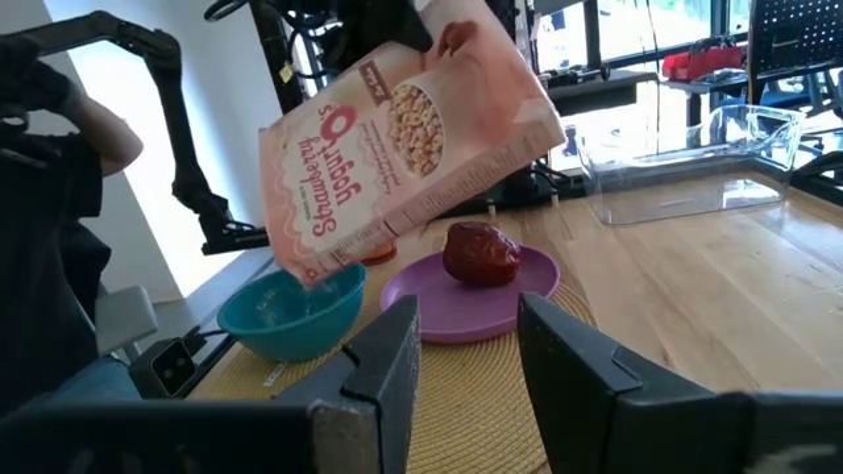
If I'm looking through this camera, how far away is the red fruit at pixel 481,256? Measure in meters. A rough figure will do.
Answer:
0.46 m
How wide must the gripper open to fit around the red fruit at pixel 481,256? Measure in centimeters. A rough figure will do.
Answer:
8 cm
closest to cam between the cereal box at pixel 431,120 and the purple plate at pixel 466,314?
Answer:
the cereal box
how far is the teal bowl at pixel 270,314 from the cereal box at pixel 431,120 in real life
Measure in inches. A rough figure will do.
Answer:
11 in
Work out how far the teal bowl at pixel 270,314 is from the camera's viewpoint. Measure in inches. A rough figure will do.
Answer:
19 in
